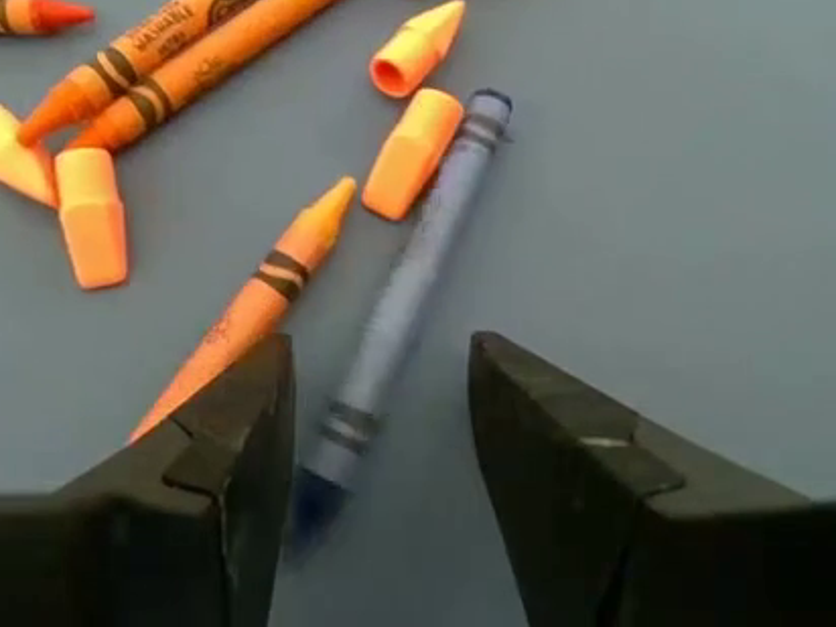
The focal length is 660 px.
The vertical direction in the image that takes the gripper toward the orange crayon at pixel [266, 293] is up.
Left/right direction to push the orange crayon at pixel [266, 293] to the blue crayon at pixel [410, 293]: right.
